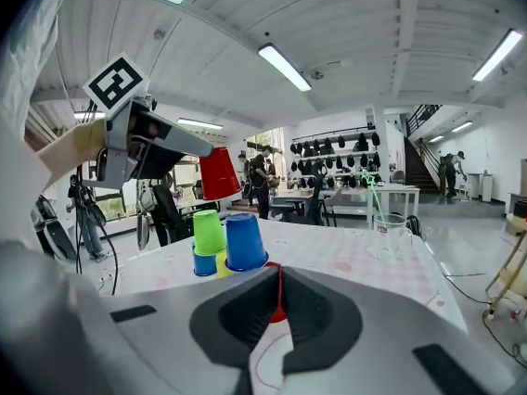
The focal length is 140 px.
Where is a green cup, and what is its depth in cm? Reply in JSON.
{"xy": [210, 238], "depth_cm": 24.6}
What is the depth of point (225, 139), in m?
4.761
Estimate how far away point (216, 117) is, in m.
2.979
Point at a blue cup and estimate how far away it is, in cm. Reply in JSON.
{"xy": [247, 253], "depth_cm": 19.2}
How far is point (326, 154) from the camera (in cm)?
297.8
